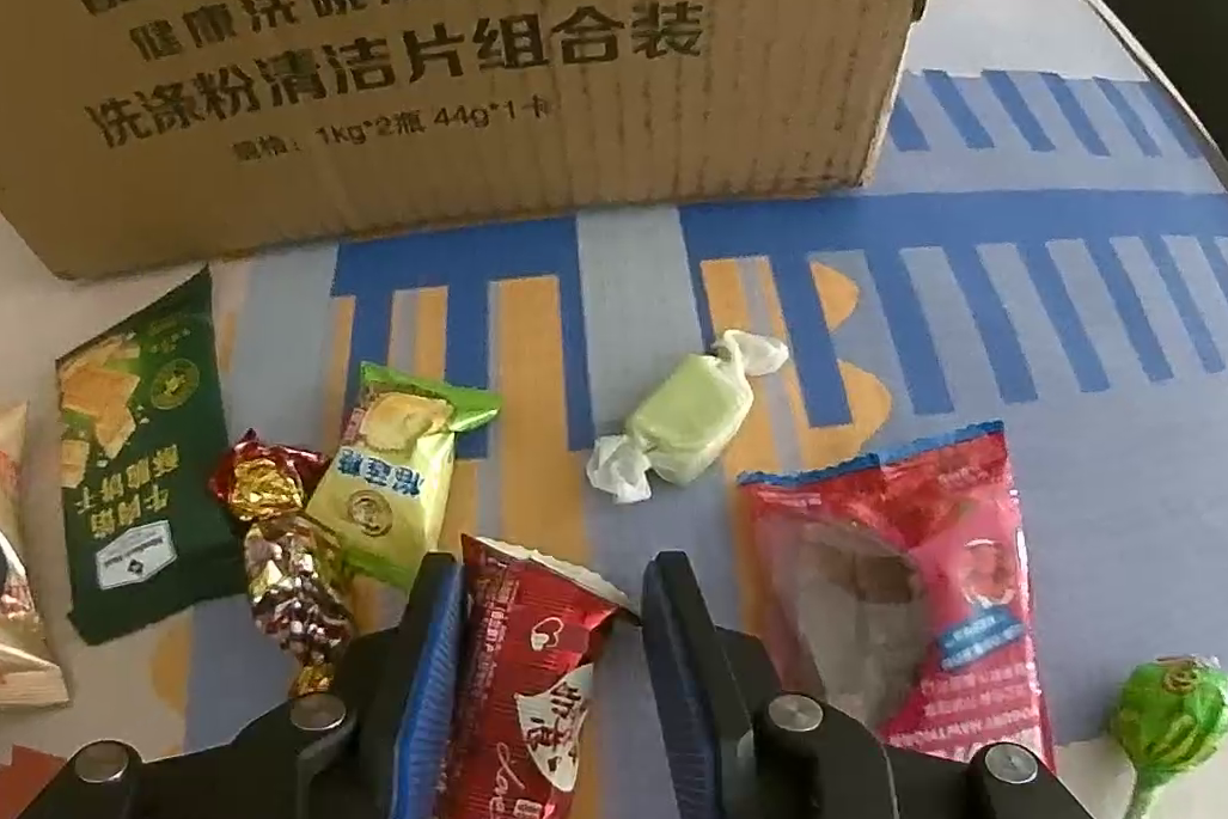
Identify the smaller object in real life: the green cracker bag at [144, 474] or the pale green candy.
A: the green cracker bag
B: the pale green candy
B
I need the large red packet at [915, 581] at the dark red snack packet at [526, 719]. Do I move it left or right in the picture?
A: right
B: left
B
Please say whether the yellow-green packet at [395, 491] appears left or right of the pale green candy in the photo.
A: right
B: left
B
